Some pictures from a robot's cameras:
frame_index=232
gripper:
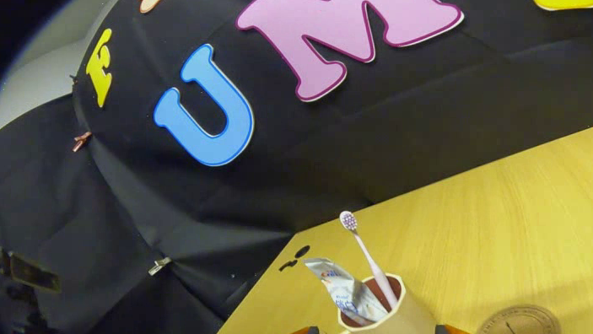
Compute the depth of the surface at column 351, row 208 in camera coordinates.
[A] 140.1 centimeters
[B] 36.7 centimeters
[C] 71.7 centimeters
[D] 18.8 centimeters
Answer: C
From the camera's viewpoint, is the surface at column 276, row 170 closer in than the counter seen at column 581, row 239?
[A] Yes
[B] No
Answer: B
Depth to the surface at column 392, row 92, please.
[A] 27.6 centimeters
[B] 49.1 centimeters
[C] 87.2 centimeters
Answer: B
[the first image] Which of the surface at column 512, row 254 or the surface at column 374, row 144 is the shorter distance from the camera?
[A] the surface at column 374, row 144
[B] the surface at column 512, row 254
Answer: B
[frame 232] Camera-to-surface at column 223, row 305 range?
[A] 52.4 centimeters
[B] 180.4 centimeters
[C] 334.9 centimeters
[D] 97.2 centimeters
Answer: D
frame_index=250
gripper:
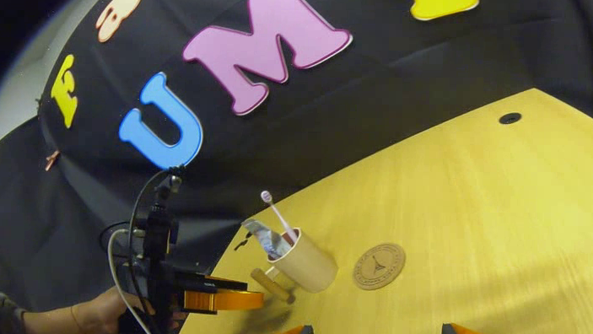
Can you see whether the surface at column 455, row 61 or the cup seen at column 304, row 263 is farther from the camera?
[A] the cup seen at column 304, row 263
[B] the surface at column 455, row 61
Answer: B
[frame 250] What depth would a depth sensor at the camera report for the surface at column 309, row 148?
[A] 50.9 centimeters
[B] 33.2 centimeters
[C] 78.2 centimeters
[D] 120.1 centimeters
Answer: C
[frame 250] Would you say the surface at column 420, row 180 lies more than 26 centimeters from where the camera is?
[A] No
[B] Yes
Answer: B
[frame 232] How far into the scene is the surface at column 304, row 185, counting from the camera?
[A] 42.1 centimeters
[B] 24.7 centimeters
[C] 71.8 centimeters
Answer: C
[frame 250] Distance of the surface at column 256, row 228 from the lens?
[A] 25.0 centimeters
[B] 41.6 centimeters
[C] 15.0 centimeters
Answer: B
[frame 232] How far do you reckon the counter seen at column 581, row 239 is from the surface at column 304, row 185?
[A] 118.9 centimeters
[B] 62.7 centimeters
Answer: B
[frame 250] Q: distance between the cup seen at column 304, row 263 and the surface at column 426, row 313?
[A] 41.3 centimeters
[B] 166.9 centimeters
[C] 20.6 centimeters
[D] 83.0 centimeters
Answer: C
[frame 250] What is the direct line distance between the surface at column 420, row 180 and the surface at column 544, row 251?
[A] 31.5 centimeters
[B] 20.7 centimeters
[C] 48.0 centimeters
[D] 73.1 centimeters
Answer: A
